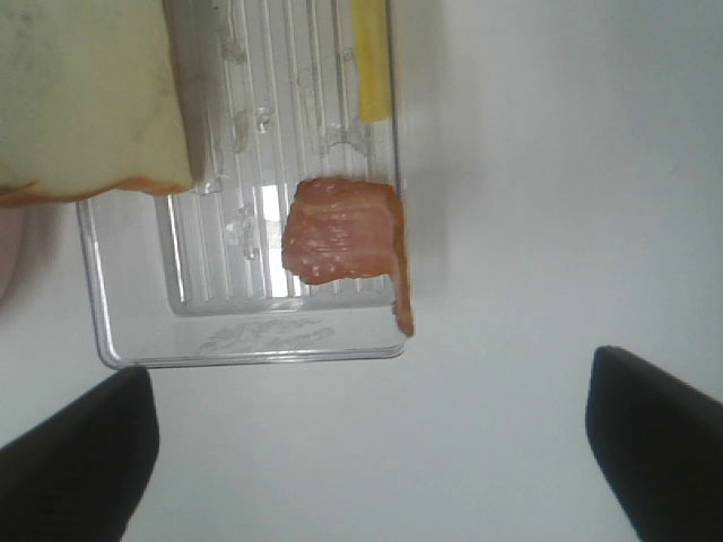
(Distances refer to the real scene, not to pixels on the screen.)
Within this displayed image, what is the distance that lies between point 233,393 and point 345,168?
0.431 feet

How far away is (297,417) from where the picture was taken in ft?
0.966

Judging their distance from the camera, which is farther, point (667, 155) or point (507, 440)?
point (507, 440)

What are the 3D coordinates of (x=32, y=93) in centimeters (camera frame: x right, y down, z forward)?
(-10.3, -5.0, 17.9)

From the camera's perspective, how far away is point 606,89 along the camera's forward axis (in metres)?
0.250

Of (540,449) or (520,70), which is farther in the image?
(540,449)

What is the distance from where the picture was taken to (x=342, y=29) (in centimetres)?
26.1

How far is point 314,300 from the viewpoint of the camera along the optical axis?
28.3 cm

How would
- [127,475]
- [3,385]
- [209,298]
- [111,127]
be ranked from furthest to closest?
[3,385] → [209,298] → [111,127] → [127,475]

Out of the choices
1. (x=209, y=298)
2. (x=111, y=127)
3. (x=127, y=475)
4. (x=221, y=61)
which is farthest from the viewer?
(x=209, y=298)

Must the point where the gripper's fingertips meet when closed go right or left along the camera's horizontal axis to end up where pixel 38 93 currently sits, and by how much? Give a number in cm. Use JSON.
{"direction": "left", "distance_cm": 10.3}

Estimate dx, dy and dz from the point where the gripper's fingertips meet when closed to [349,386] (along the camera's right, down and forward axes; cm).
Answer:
(-0.6, 3.8, 16.8)

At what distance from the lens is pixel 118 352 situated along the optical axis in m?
0.301

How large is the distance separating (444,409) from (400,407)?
0.072 feet

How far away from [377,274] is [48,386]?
19.8cm

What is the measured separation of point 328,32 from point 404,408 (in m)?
0.186

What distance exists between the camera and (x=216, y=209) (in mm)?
281

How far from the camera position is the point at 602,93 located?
25.1cm

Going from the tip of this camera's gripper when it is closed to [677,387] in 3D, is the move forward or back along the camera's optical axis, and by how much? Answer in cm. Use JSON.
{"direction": "back", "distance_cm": 2.3}

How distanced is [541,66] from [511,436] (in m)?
0.176

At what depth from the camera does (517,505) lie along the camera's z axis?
0.941 ft

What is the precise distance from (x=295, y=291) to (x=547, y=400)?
134 mm

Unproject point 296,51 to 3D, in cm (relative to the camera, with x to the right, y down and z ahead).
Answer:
(-3.0, -9.3, 26.5)

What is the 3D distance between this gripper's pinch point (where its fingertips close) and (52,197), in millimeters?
132

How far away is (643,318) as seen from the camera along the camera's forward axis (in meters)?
0.264

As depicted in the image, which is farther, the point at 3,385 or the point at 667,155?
the point at 3,385

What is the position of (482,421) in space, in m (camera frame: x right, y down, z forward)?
(0.061, 0.085, 0.282)
